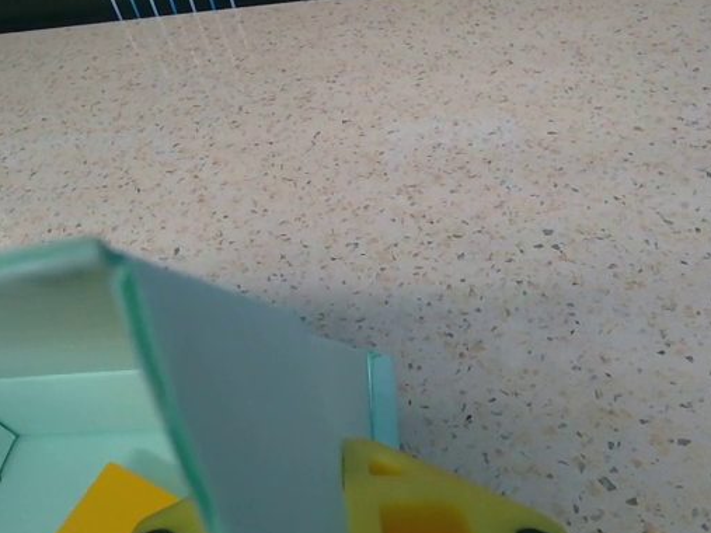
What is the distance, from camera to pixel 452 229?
245 millimetres

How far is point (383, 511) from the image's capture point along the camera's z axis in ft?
0.229

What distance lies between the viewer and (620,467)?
0.170 m

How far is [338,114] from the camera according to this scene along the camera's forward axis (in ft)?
1.046

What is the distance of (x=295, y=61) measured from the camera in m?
0.369

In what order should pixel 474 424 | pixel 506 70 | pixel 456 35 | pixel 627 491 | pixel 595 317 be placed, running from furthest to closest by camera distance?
pixel 456 35
pixel 506 70
pixel 595 317
pixel 474 424
pixel 627 491

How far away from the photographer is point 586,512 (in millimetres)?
163

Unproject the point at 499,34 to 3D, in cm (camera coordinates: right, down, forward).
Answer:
(9.1, -14.7, 35.0)

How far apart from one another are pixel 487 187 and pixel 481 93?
7.9 centimetres

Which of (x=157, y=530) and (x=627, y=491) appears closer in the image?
(x=157, y=530)

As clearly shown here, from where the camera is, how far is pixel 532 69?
0.318 m

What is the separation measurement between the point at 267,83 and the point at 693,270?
10.38 inches

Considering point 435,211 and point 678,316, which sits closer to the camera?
point 678,316

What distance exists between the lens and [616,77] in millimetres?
301

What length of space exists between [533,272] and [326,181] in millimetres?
113

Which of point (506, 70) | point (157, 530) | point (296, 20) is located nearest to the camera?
point (157, 530)

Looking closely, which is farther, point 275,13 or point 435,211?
point 275,13

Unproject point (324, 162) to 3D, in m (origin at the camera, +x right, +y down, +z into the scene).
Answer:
(-0.017, -0.055, 0.291)

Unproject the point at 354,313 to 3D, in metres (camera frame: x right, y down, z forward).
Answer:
(-0.001, 0.019, 0.223)

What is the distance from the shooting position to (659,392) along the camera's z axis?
18.3cm

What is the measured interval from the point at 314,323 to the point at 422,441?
0.214ft

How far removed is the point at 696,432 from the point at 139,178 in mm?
284

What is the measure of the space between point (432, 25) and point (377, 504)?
1.184ft
